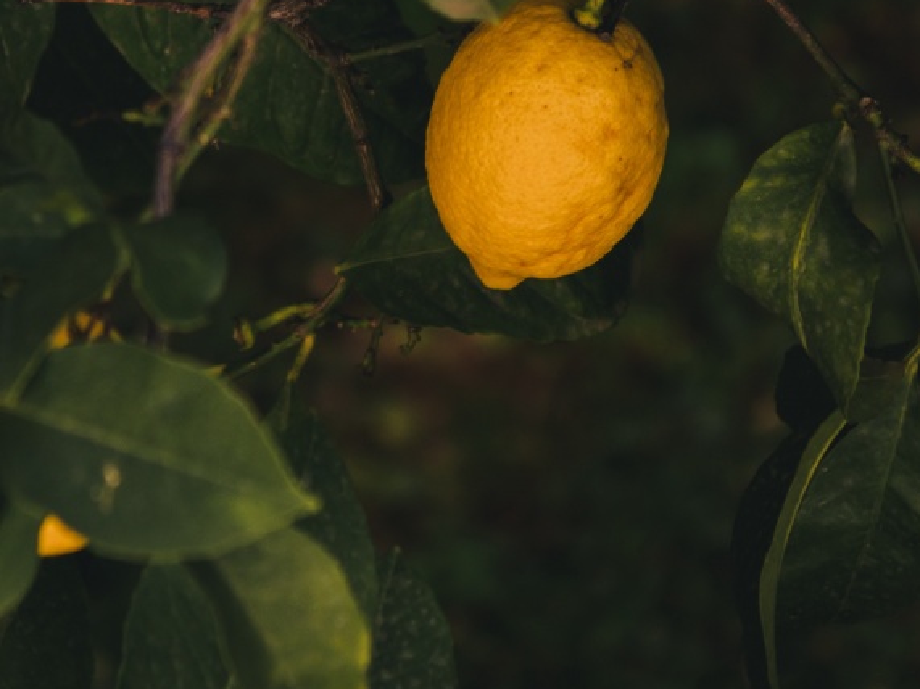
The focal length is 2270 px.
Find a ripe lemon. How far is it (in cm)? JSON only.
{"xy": [545, 142], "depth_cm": 61.2}
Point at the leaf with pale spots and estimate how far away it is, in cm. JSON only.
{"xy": [808, 248], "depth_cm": 62.9}
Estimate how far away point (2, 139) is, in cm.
56.0
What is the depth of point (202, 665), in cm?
60.7
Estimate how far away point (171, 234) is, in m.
0.500
